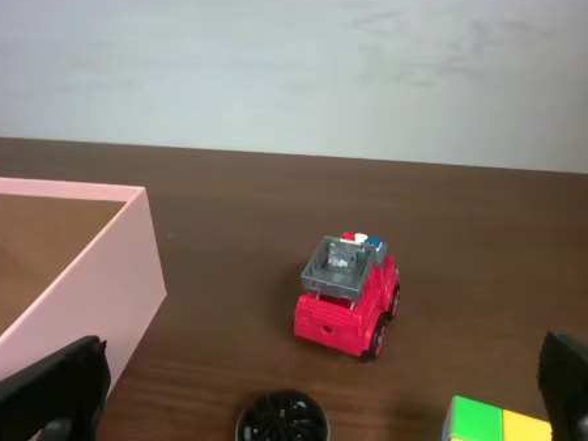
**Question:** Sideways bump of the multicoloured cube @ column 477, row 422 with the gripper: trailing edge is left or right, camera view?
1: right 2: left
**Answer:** 2

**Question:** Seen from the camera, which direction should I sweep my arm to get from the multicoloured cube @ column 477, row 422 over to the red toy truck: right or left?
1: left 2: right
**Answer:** 1

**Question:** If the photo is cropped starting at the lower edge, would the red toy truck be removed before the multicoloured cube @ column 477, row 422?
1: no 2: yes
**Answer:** 1

